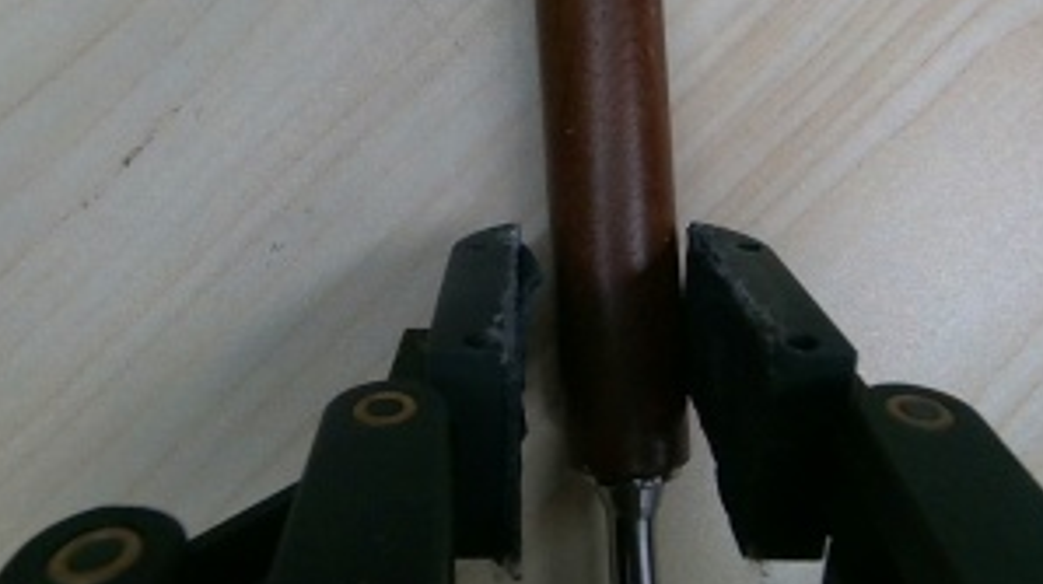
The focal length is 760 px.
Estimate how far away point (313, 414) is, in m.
0.116
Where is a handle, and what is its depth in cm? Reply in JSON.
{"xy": [617, 138], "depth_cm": 9.1}
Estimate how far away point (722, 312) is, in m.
0.083
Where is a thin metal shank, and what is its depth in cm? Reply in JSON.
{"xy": [638, 571], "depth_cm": 9.0}
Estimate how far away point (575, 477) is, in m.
0.116
